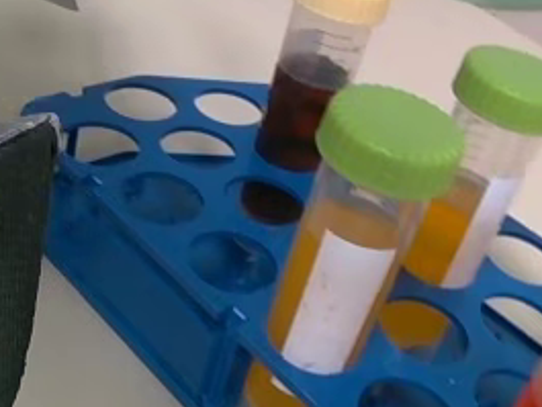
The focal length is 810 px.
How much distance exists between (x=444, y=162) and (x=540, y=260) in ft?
0.571

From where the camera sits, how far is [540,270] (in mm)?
333

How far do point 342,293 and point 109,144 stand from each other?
0.131m

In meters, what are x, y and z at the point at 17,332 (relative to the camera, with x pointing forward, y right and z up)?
(0.088, -0.027, -0.014)

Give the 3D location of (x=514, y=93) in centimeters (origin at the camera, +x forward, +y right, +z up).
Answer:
(22.7, 6.9, 3.1)

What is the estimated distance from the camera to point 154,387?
0.257 meters

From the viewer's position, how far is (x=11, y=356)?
0.085 m

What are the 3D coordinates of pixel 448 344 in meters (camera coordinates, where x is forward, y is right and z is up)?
(0.251, 0.054, -0.043)

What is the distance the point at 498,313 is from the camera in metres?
0.269

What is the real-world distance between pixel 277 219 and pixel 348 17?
0.071m

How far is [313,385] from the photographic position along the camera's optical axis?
0.697 ft

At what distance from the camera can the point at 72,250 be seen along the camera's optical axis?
276 millimetres

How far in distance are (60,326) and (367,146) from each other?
131 millimetres

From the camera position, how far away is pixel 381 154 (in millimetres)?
184

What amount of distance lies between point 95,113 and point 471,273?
0.458 ft

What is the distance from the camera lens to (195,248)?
249 millimetres

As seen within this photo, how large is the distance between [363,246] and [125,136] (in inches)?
4.78

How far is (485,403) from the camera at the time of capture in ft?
0.765
